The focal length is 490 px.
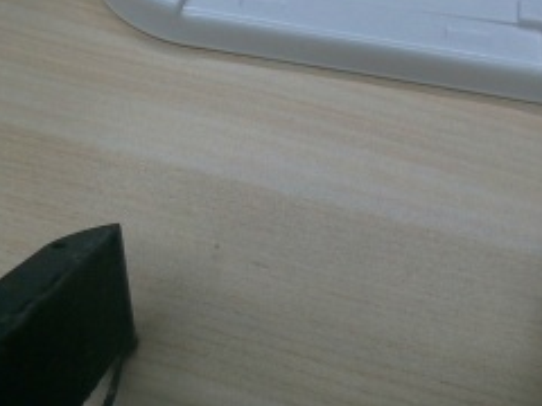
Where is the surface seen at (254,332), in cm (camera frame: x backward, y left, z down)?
(-9.8, 0.3, 2.6)

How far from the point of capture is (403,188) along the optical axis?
0.366 ft

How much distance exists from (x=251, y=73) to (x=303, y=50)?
1.5cm

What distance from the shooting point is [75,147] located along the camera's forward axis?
0.123 metres

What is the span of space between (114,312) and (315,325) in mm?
39

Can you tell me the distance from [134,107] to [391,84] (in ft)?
0.217

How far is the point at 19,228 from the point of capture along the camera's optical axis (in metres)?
0.113

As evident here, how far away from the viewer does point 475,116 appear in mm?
120

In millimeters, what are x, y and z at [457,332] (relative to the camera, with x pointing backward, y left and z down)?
(-95, -37, 26)

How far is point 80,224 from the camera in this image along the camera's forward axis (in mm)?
113

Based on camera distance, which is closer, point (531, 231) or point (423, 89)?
point (531, 231)

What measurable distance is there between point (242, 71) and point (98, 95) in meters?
0.037

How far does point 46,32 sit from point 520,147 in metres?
0.130

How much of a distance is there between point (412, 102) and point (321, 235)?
4.5cm

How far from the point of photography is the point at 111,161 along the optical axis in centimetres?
12.0

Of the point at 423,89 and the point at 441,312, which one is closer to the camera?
the point at 441,312

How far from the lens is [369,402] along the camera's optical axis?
0.294 feet

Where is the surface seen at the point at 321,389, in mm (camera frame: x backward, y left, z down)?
(-92, -10, 35)

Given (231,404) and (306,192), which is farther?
(306,192)

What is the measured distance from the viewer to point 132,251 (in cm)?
10.9

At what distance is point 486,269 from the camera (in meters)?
0.101
